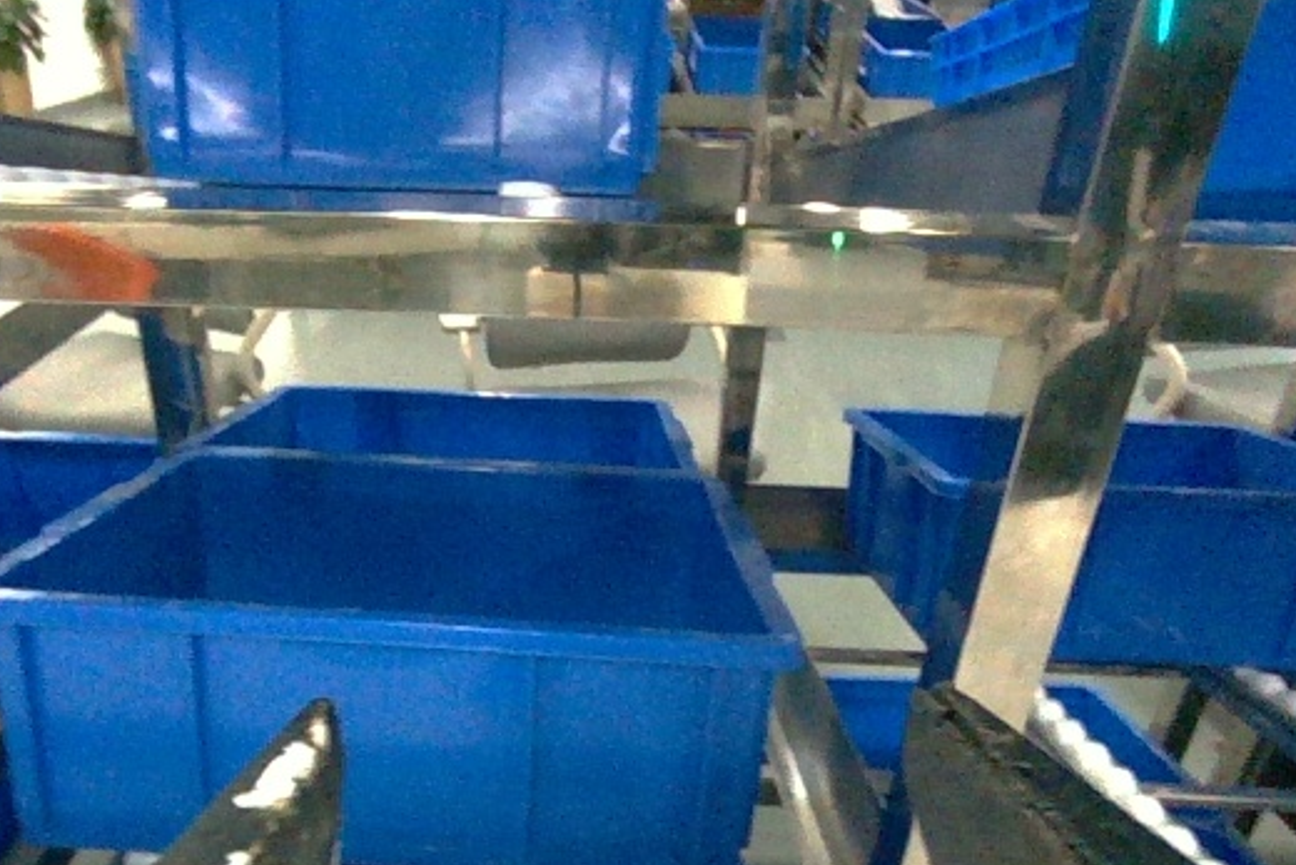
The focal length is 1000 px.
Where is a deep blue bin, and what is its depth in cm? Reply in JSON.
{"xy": [347, 33], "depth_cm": 58.8}
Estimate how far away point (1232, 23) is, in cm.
30.6
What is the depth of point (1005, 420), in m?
0.39
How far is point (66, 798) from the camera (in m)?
0.57
